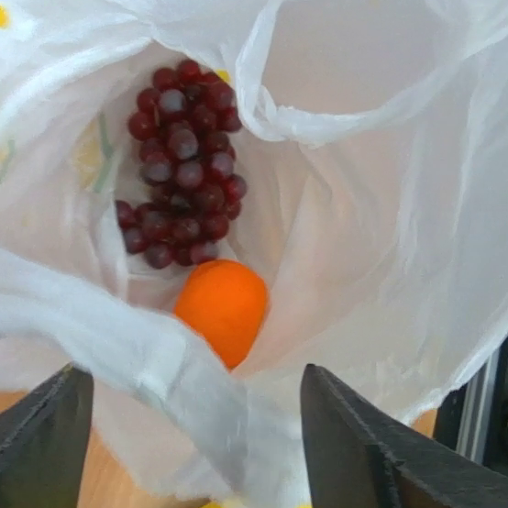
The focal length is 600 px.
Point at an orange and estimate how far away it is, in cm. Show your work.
Position in the image: (224, 306)
Edge pixels: (192, 271), (257, 336)
Size in pixels = sqrt((257 - 192)^2 + (336 - 271)^2) = 92 px
Real size: about 6.1 cm
Distance = focal length * real size / size in pixels = 600 * 6.1 / 92 = 39.8 cm
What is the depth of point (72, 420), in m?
0.126
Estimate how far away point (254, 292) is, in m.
0.400
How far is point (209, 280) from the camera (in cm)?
39.5
